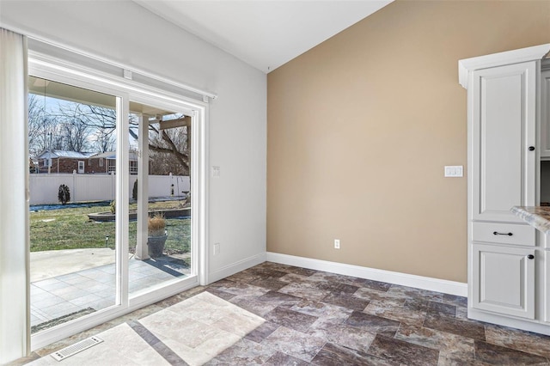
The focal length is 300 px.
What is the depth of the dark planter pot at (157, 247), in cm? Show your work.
Edge pixels: (157, 236), (157, 257)
Physical span: about 21.9 cm
Span in pixels = 257 - 236 = 21 px
Distance from the camera = focal length * physical span / span in pixels = 300 * 21.9 / 21 = 312.9 cm
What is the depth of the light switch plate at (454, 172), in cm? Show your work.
Edge pixels: (444, 171), (463, 171)
Physical span: about 19.7 cm
Span in pixels = 463 - 444 = 19 px
Distance from the camera = focal length * physical span / span in pixels = 300 * 19.7 / 19 = 311.1 cm
